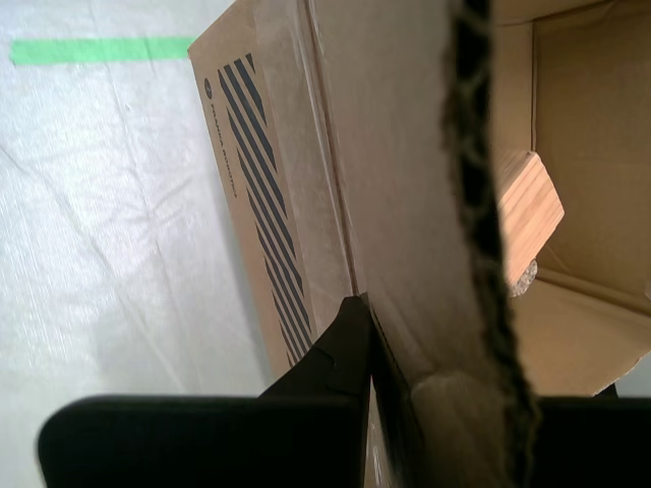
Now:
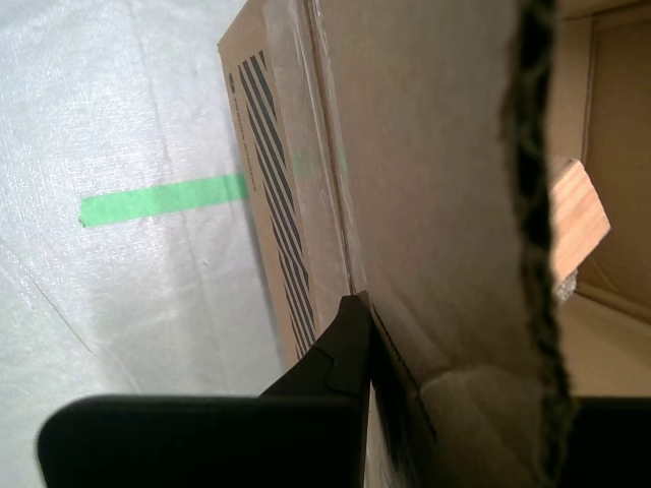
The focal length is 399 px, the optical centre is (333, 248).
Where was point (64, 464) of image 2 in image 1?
on the gripper
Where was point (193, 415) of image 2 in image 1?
on the gripper
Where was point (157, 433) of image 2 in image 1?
on the gripper
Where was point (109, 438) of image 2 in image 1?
on the gripper
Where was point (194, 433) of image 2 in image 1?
on the gripper
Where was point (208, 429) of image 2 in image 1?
on the gripper
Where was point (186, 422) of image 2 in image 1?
on the gripper
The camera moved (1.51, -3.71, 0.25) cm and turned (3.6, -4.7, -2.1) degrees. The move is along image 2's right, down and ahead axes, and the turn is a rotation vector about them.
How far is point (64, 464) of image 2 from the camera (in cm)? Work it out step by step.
Match in image 1: it moves with the camera, so can't triangulate
Depth by eye ≈ 3.4 cm
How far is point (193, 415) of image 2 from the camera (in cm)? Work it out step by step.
Match in image 1: it moves with the camera, so can't triangulate
Depth by eye ≈ 3.2 cm
